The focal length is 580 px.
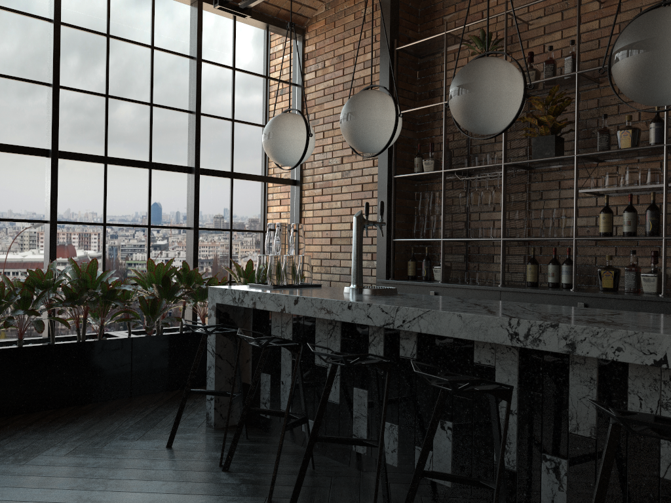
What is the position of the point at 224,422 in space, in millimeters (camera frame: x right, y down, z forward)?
(-711, 1097, 3722)

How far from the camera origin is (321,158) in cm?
592

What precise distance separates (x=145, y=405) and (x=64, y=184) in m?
1.88

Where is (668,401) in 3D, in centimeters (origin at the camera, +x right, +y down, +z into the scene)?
(110, 49, 192)

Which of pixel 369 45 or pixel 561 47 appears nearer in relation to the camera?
pixel 561 47

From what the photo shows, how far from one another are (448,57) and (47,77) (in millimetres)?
3373

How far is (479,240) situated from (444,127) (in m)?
1.01

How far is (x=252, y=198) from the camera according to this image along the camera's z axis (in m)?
5.84

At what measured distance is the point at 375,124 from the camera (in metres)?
3.00

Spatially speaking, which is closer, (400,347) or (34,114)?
(400,347)

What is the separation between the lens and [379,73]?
5316 millimetres

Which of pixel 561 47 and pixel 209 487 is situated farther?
pixel 561 47

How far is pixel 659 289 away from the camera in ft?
12.1

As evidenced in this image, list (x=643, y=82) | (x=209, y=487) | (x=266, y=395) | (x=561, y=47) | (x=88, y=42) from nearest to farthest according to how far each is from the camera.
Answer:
(x=643, y=82) < (x=209, y=487) < (x=266, y=395) < (x=561, y=47) < (x=88, y=42)

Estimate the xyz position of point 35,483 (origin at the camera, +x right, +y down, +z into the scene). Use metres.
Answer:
(-1.44, 1.11, 2.79)

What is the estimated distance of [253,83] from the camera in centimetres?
583

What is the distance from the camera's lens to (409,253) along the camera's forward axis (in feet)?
18.0

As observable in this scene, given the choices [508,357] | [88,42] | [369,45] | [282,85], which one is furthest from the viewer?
[282,85]

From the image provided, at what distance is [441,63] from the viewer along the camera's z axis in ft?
17.4

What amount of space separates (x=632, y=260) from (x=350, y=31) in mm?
3370

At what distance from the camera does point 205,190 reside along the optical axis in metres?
5.48

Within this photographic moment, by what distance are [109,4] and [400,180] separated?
9.53 feet

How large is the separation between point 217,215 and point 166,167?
0.67 meters
